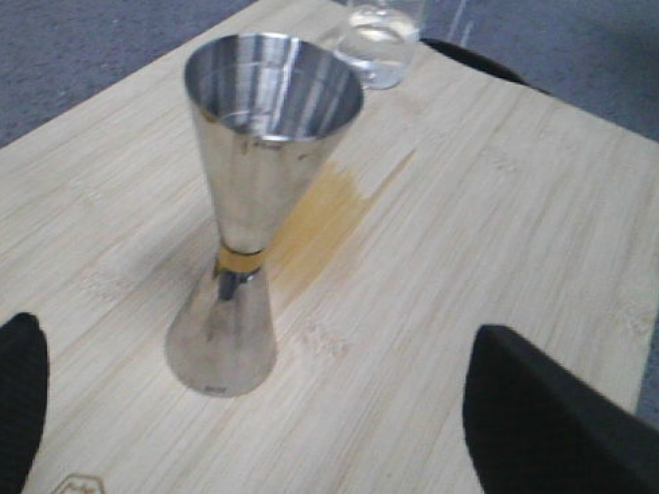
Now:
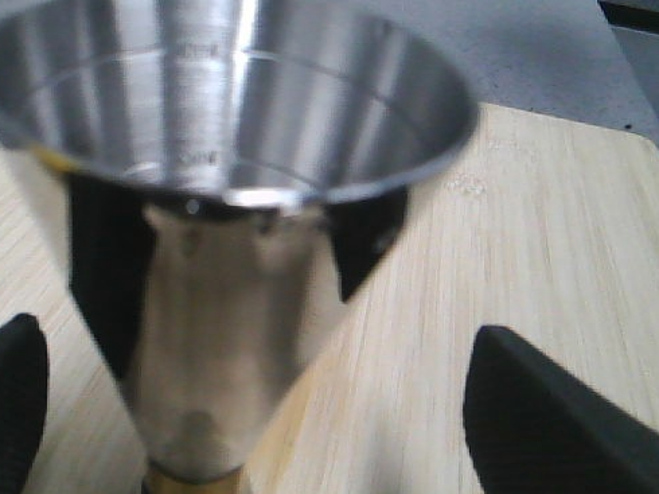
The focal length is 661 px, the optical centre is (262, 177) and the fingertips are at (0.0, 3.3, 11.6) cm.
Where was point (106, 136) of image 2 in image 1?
[226, 98]
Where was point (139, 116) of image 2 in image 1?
[241, 90]
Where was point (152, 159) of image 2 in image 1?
[243, 109]
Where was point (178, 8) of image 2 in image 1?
[263, 46]
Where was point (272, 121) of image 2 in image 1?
[294, 99]
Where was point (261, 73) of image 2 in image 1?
[294, 77]
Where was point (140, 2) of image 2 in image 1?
[248, 42]
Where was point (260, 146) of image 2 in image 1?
[288, 110]
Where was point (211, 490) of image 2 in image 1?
[244, 259]
